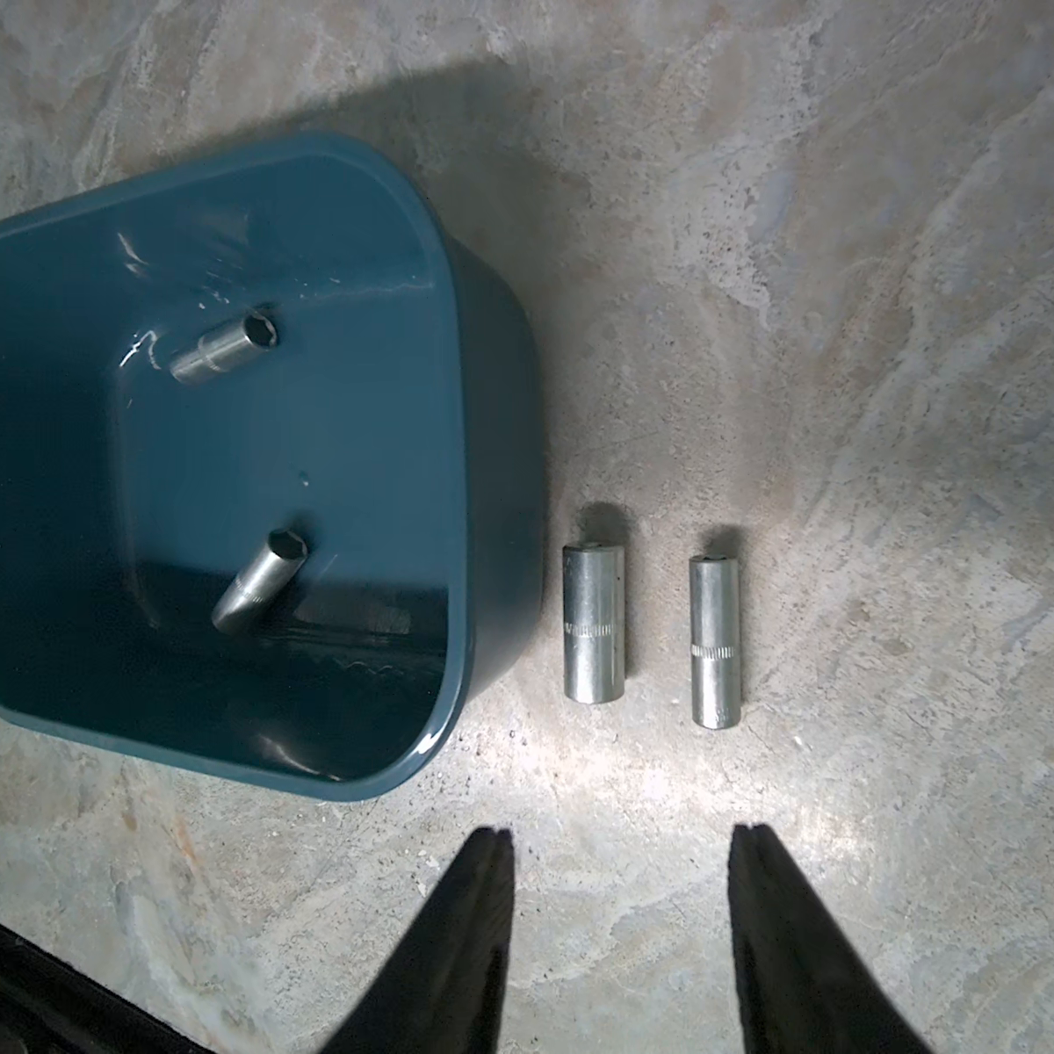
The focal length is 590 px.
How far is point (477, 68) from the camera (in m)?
0.193
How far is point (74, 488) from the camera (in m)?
0.257
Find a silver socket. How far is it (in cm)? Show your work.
Position in the image: (593, 565)
Endpoints: (593, 545), (593, 703)
Apparent size = 703 - 545 = 158 px
Real size: about 4.6 cm
Distance = focal length * real size / apparent size = 590 * 4.6 / 158 = 17.2 cm
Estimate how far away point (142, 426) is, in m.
0.261
